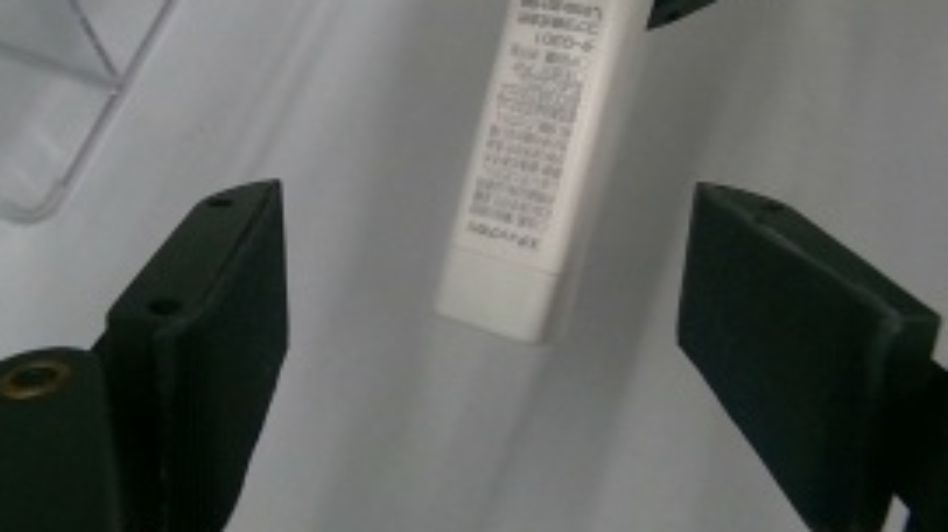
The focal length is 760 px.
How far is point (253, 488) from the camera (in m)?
0.169
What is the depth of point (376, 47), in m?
0.213
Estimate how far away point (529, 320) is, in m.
0.118
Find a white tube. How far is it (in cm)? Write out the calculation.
Position in the image: (568, 64)
Edges: (485, 111), (611, 143)
Apparent span = √((611 - 485)² + (143 - 111)²) = 130 px
Real span ≈ 2.0 cm
Distance from the camera = focal length × real span / apparent span = 760 × 2.0 / 130 = 11.7 cm
